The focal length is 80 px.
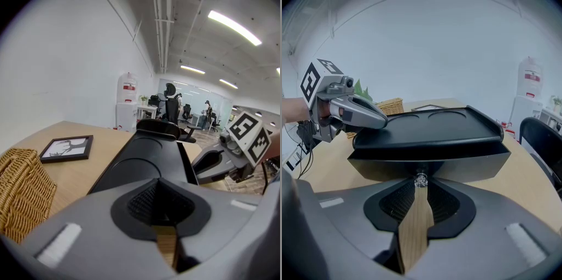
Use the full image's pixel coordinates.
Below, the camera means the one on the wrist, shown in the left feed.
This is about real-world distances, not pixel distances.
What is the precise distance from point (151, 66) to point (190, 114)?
310.7cm

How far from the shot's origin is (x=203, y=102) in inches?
139.01

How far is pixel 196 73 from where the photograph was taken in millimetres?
3037

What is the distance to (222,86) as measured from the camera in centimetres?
276.0

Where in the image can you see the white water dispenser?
(126, 112)

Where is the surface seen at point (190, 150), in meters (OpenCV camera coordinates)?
(0.234, 0.049, 0.336)

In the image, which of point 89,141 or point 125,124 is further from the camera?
point 125,124

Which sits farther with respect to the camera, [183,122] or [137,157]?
[183,122]

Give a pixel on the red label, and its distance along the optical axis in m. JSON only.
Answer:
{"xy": [127, 86], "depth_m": 1.174}

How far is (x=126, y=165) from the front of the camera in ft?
0.476

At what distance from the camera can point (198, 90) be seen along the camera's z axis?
11.158ft

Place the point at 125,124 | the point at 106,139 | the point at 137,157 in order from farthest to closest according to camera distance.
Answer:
the point at 125,124 → the point at 106,139 → the point at 137,157

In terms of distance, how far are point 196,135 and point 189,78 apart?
3.258 meters

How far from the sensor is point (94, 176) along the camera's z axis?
0.192 metres

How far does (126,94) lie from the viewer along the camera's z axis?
1240 mm

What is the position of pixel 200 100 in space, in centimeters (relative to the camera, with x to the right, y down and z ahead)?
(330.0, -227.0, 356.5)

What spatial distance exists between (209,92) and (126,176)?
564.8 centimetres

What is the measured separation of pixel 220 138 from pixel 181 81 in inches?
199.45

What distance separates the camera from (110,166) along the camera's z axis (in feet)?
0.455
